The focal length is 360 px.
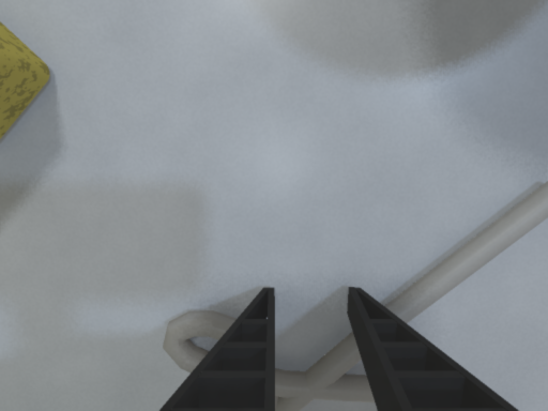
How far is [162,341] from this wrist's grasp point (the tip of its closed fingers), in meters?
0.044

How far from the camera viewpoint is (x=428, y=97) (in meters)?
0.092

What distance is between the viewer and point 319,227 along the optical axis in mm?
98

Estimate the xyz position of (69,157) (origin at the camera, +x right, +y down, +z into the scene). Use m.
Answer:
(-0.054, -0.012, 0.095)

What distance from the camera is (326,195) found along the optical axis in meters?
0.096

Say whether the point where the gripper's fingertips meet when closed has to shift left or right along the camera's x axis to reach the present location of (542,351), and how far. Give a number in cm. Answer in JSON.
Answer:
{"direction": "right", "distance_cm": 6.6}

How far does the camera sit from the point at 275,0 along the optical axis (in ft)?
0.289

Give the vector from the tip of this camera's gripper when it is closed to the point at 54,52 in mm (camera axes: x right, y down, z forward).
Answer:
(-65, -64, -8)

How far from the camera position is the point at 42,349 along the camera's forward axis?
104 millimetres

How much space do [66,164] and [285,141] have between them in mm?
58

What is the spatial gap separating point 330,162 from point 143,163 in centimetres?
4.9

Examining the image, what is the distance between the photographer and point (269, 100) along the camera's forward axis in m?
0.092

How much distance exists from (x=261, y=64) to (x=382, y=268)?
6.2 centimetres

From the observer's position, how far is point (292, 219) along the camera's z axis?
0.320 ft

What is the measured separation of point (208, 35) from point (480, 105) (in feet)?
0.231

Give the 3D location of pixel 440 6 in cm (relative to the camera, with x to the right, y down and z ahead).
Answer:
(4.0, -4.8, 8.8)

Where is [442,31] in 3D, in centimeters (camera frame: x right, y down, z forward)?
(4.1, -4.3, 8.9)

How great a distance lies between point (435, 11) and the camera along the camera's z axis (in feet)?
0.290

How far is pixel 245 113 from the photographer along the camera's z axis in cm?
9.3

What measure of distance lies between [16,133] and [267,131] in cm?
6.5

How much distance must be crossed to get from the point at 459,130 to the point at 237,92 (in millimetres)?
58
